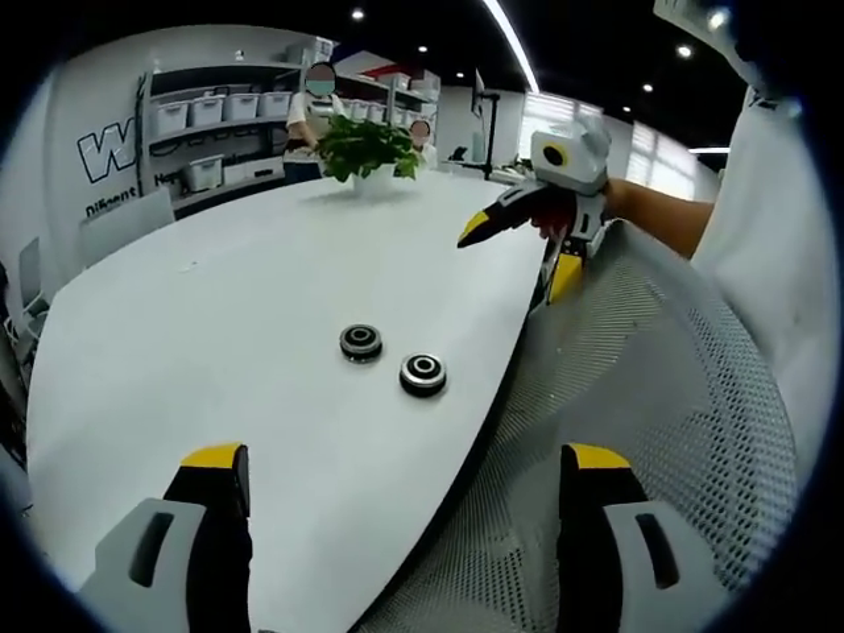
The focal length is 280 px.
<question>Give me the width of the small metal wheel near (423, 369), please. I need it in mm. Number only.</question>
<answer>41</answer>
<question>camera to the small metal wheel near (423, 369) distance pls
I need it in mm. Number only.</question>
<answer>251</answer>
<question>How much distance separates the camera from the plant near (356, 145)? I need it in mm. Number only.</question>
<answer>752</answer>
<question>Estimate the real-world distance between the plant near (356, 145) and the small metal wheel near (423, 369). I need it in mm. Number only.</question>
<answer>807</answer>
